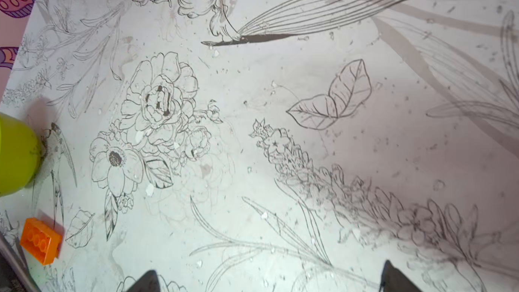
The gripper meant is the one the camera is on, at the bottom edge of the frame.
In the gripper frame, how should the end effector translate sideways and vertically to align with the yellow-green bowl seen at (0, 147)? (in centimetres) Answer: Left 31.5 centimeters and down 5.3 centimeters.
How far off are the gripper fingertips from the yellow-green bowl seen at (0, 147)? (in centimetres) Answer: 37.9 centimeters.
